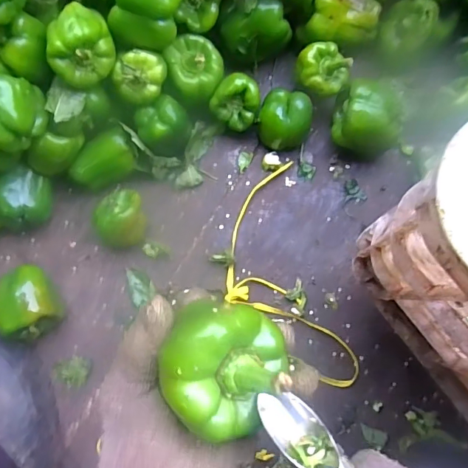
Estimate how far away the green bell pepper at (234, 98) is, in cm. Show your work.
Edge pixels: (253, 79), (223, 124)
Real size ≈ 7.1 cm
Size in the image = √((253 − 223)² + (124 − 79)²) = 54 px
Focal length ≈ 450 px
Distance = focal length × real size ÷ size in the image = 450 × 7.1 ÷ 54 = 59.2 cm
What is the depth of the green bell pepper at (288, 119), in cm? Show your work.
Edge pixels: (284, 88), (284, 150)
Real size ≈ 8.0 cm
Size in the image = 150 − 88 = 62 px
Distance = focal length × real size ÷ size in the image = 450 × 8.0 ÷ 62 = 58.1 cm
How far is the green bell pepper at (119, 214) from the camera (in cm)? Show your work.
Edge pixels: (120, 188), (120, 248)
Real size ≈ 7.7 cm
Size in the image = 248 − 188 = 60 px
Distance = focal length × real size ÷ size in the image = 450 × 7.7 ÷ 60 = 57.8 cm
